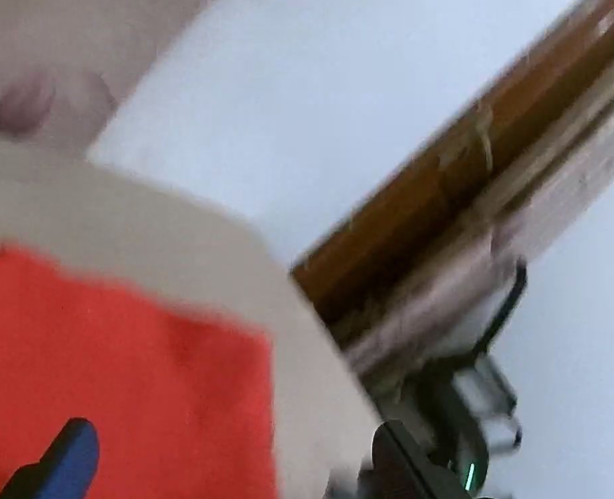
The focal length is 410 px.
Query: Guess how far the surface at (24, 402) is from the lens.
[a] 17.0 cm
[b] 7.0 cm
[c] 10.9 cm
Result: a
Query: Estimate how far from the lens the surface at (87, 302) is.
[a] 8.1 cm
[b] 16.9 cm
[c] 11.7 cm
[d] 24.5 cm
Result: d
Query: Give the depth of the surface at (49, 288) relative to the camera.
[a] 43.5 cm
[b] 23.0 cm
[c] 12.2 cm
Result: b
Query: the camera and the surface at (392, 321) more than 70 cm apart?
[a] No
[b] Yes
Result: b
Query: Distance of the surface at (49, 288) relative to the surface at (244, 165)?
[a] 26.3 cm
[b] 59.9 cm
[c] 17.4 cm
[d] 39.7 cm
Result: d
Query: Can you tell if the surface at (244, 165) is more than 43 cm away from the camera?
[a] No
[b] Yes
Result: b
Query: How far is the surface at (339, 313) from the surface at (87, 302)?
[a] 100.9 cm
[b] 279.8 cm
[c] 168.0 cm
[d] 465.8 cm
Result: a
